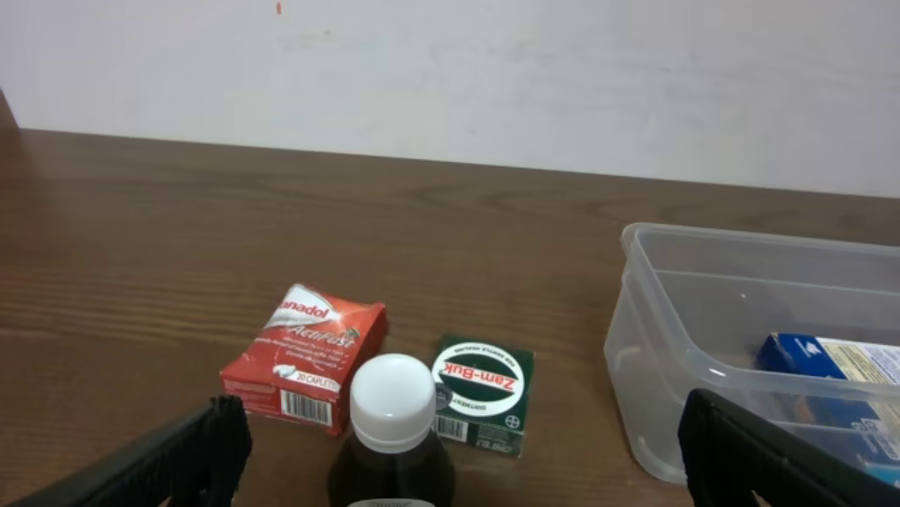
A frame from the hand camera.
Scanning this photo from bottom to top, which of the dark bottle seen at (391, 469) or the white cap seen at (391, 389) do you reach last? the white cap
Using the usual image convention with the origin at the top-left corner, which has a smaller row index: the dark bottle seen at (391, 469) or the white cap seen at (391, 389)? the white cap
